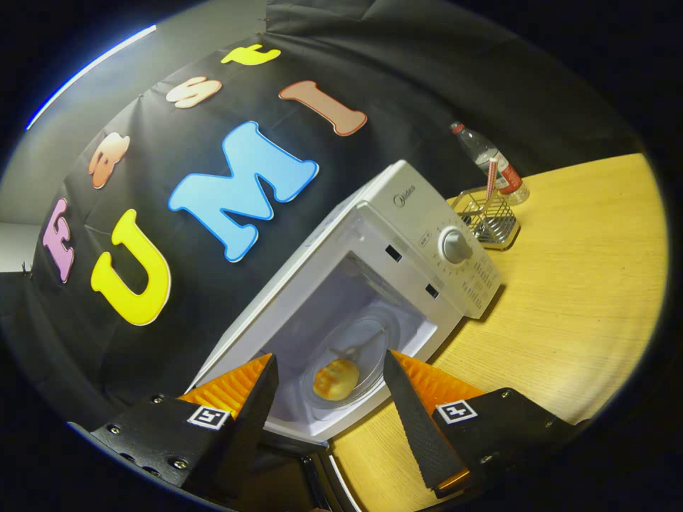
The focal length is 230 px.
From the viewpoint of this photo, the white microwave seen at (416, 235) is 21.1 centimeters away.
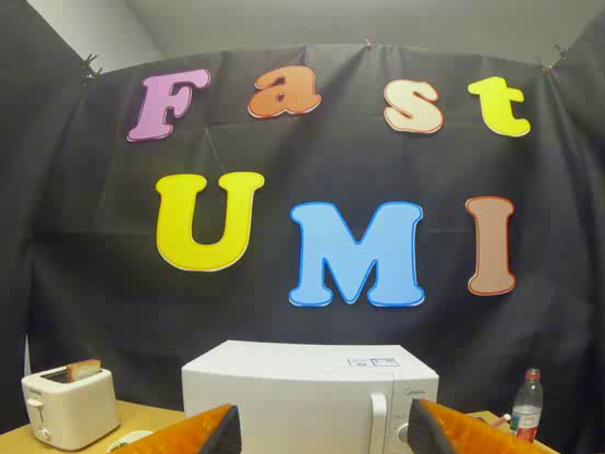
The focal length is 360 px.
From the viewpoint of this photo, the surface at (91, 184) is 97.9 centimeters away.
